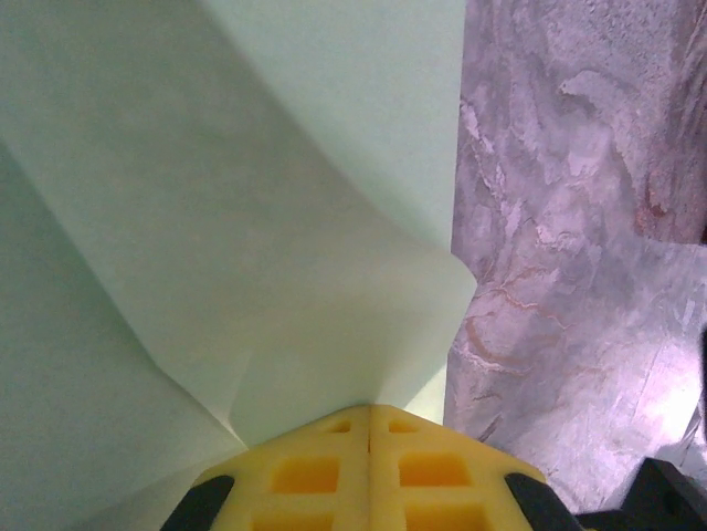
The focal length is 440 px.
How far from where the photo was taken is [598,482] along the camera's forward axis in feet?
0.886

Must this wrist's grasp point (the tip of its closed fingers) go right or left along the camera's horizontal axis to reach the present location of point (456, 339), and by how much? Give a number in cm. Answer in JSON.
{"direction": "right", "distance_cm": 2.3}

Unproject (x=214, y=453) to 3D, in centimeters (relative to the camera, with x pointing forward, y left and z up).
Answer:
(7.1, 2.4, -3.1)

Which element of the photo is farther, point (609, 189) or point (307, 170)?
point (609, 189)

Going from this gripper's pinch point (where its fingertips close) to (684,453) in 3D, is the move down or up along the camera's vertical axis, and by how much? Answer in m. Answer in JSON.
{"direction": "down", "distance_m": 0.202}

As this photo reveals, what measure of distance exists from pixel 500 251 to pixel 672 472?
0.099 m

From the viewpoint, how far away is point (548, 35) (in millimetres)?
93

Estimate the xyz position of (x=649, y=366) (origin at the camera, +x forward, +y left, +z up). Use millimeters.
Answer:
(261, -177, -61)

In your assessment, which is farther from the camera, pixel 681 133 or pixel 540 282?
pixel 681 133

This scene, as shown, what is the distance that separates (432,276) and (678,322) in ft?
0.872

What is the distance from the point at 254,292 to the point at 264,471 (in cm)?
2.7

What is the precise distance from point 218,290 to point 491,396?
98 mm

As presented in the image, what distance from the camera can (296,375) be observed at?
0.252 feet

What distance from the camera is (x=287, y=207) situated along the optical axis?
64 mm

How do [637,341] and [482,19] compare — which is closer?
[482,19]

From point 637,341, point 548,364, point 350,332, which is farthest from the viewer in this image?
point 637,341

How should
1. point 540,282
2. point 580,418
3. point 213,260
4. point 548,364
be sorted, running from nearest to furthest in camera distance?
point 213,260 < point 540,282 < point 548,364 < point 580,418

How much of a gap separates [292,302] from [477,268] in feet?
0.169

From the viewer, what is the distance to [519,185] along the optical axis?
4.11 inches

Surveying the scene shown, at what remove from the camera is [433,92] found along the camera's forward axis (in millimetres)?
76

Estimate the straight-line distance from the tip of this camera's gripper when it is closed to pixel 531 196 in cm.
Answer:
7.0

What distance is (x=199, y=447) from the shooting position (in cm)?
6.8

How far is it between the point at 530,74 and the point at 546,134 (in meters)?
0.017

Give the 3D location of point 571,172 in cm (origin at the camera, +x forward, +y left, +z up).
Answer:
(11.9, -5.9, 2.6)

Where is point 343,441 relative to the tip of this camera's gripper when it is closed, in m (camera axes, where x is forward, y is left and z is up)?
(-0.019, 0.004, 0.005)

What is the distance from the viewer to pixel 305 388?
0.260 feet

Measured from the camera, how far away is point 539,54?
0.306ft
